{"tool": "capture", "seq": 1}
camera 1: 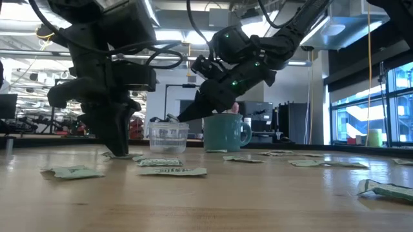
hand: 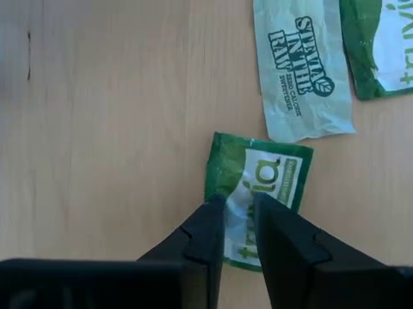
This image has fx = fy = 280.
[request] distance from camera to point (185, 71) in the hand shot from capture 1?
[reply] 111 millimeters
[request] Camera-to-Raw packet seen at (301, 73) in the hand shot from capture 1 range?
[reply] 108 millimeters
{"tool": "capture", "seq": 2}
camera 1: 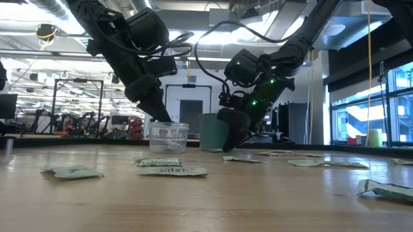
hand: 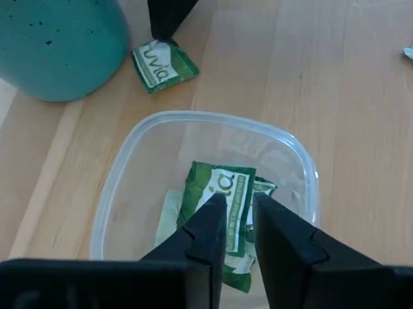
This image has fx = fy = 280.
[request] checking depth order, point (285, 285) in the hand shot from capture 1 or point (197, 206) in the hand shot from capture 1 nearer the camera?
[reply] point (285, 285) in the hand shot from capture 1
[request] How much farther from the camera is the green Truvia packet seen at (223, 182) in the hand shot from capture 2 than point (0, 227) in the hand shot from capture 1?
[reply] 38 millimeters
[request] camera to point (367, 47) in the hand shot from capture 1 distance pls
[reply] 107 millimeters
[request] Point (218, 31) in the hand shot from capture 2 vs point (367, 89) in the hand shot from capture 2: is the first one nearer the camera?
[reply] no
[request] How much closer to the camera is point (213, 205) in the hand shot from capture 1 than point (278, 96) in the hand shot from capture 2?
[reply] 90 millimeters
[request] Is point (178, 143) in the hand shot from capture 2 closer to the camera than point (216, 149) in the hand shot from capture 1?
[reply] no
